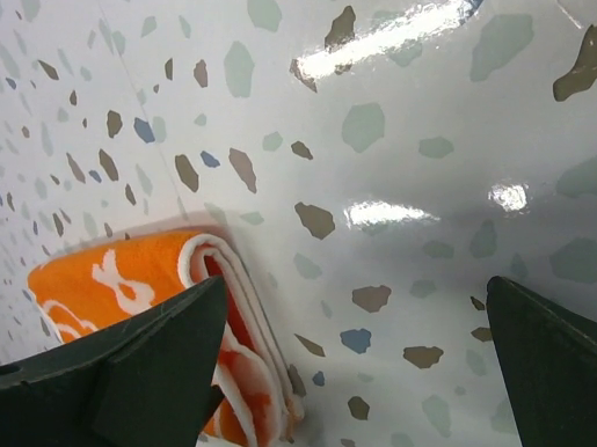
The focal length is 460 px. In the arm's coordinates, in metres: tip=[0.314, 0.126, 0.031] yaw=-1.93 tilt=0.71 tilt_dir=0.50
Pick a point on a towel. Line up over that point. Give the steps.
Towel: at (90, 290)
Going straight down, the gripper lands at: (396, 257)
Error right in the picture ≈ -0.209 m
Error up in the picture ≈ -0.077 m
Picture right, in the arm's axes = (cos(yaw), sin(yaw)) = (cos(-1.93), sin(-1.93)) = (-0.352, -0.936)
Picture up, in the arm's axes = (-sin(yaw), cos(yaw)) = (0.936, -0.352)
Move = error right × picture right + error up × picture up = -0.209 × (-0.352, -0.936) + (-0.077) × (0.936, -0.352) = (0.001, 0.223) m
Goal = tip + move = (0.314, 0.126) + (0.001, 0.223) = (0.315, 0.349) m
Distance to move = √(0.001² + 0.223²) = 0.223 m
Lined up before the move (within 0.02 m)? 0.223 ≥ 0.02, so no
